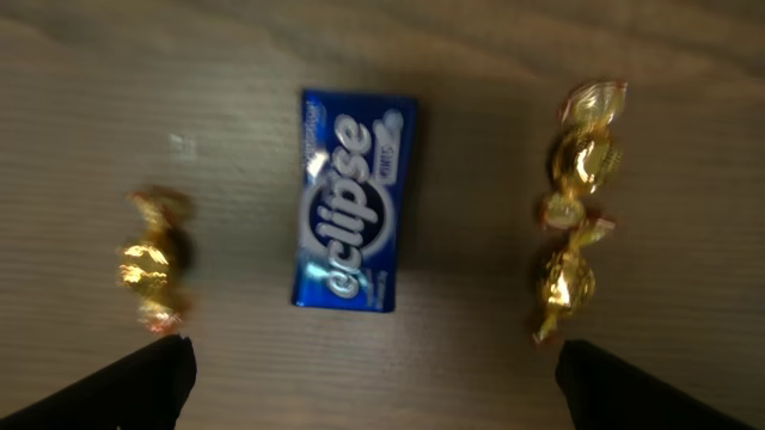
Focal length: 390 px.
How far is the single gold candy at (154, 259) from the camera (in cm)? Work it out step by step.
True size ~ 5.8 cm
Edge pixels: (149, 328), (160, 187)
Size in pixels = sqrt((160 - 149)**2 + (328 - 187)**2) = 141 px
Depth = focal length * true size / size in pixels = 390 * 5.8 / 141 = 16.0 cm
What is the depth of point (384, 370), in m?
0.17
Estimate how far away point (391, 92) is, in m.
0.15
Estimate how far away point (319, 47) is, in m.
0.15
